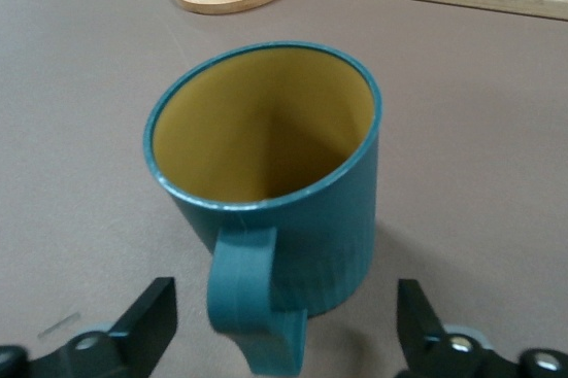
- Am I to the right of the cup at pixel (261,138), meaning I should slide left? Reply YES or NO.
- YES.
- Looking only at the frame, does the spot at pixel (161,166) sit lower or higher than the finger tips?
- In the frame, the spot at pixel (161,166) appears higher than the finger tips.
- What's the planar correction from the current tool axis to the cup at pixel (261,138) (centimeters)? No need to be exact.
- 1 centimeter left and 7 centimeters up.
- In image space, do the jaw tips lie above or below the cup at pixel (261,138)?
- In the photo, the jaw tips are below the cup at pixel (261,138).
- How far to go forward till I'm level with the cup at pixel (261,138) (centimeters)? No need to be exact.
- ~3 centimeters.
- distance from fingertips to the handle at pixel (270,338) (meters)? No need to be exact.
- ~0.04 meters.
